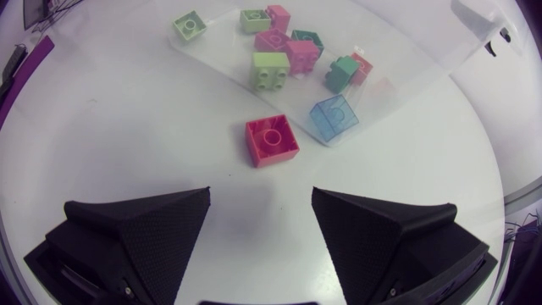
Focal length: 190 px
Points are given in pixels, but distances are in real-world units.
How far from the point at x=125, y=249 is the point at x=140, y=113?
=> 155 mm
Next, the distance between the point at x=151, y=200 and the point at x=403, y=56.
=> 126 mm
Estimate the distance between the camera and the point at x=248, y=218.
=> 135 mm
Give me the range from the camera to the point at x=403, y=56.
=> 64 mm
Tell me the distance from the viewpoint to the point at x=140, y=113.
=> 158 mm
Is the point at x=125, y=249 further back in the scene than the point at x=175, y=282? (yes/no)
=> no
